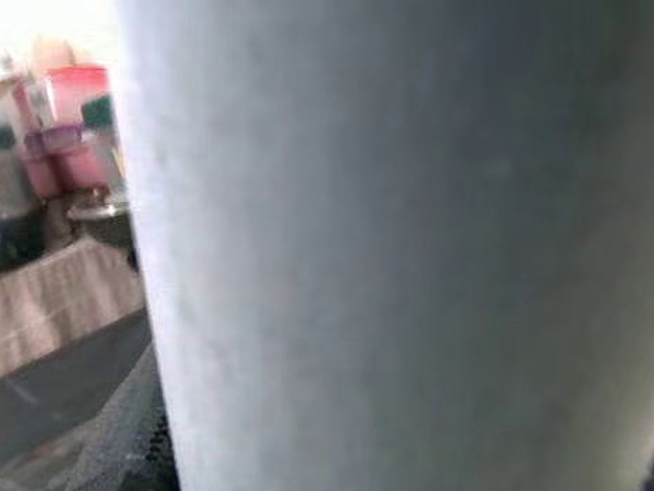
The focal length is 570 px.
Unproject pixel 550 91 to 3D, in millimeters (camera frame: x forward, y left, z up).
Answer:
(47, -18, 13)

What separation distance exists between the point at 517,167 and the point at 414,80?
1.1 centimetres

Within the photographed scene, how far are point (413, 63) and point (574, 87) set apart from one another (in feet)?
0.044

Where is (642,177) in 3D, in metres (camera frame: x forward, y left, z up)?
(0.050, -0.027, 0.006)

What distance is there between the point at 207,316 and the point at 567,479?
4.0cm

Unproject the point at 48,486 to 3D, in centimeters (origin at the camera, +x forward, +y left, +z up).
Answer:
(39.1, 19.3, -16.6)

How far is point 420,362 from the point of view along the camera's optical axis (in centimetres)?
5.3

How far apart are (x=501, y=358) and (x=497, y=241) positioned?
0.011m

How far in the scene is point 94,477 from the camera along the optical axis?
0.211ft

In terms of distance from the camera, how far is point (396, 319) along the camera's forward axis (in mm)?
52

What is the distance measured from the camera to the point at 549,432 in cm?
5.7

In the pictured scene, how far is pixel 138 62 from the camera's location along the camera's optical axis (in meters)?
0.051

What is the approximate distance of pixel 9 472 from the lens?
41.2 cm

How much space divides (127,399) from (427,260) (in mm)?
45

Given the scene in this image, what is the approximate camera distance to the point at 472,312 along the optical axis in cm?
5.2

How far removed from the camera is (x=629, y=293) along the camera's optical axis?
5.4 centimetres

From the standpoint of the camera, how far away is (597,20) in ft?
0.151

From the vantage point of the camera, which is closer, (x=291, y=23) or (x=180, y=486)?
(x=291, y=23)
